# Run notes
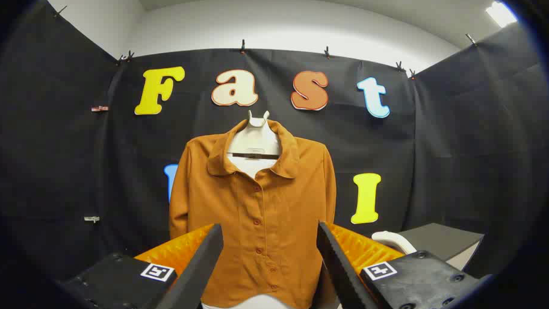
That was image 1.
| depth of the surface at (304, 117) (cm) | 99.0 |
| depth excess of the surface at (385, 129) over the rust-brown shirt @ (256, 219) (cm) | 53.3 |
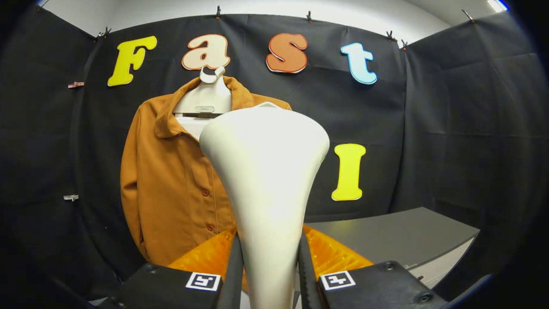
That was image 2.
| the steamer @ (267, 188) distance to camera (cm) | 10.9 |
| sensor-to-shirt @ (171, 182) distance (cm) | 37.7 |
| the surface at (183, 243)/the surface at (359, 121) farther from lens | surface at (359, 121) |
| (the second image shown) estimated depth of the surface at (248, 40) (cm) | 83.6 |
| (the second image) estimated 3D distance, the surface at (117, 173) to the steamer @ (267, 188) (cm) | 101.8 |
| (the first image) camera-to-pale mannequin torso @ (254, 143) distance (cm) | 51.1 |
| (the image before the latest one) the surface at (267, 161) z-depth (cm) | 49.9 |
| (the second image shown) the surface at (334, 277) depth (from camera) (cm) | 6.7 |
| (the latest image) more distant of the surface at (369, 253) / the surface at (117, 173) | surface at (117, 173) |
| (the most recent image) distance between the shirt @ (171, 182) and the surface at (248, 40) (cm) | 86.6 |
